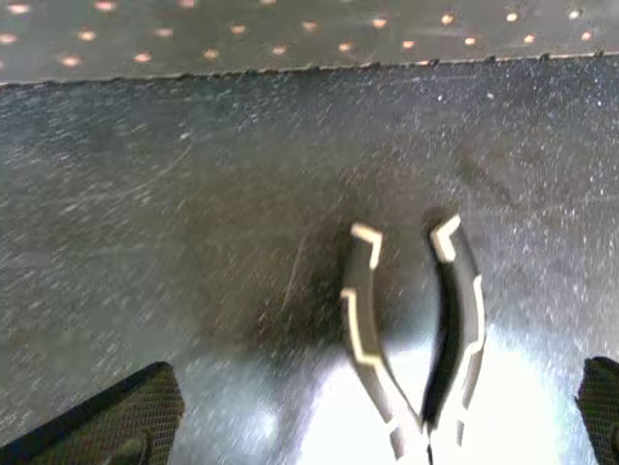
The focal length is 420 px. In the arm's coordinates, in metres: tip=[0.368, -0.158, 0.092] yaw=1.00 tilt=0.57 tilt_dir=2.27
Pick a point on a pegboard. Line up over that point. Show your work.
Pegboard: at (36, 39)
Where the gripper would land: (349, 338)
Gap right in the image ≈ -0.113 m
Gap up in the image ≈ 0.106 m
Image right, in the arm's axes = (cos(yaw), sin(yaw)) = (cos(1.00), sin(1.00)) = (0.540, 0.841)
Image up, in the arm's axes = (-sin(yaw), cos(yaw)) = (-0.841, 0.540)
Move = gap right × image right + gap up × image up = -0.113 × (0.540, 0.841) + 0.106 × (-0.841, 0.540) = (-0.150, -0.038) m
New position = tip + move = (0.368, -0.158) + (-0.150, -0.038) = (0.218, -0.196) m
Length of the move = √((-0.150)² + (-0.038)²) = 0.155 m
Already lined up (within 0.02 m)? 0.155 ≥ 0.02, so no
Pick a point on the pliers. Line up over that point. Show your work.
Pliers: at (426, 437)
Where the gripper would land: (349, 338)
Gap right in the image ≈ 0.032 m
Gap up in the image ≈ -0.039 m
Image right, in the arm's axes = (cos(yaw), sin(yaw)) = (cos(1.00), sin(1.00)) = (0.540, 0.841)
Image up, in the arm's axes = (-sin(yaw), cos(yaw)) = (-0.841, 0.540)
Move = gap right × image right + gap up × image up = 0.032 × (0.540, 0.841) + (-0.039) × (-0.841, 0.540) = (0.050, 0.006) m
New position = tip + move = (0.368, -0.158) + (0.050, 0.006) = (0.418, -0.152) m
Length of the move = √(0.050² + 0.006²) = 0.050 m
Already lined up (within 0.02 m)? 0.050 ≥ 0.02, so no
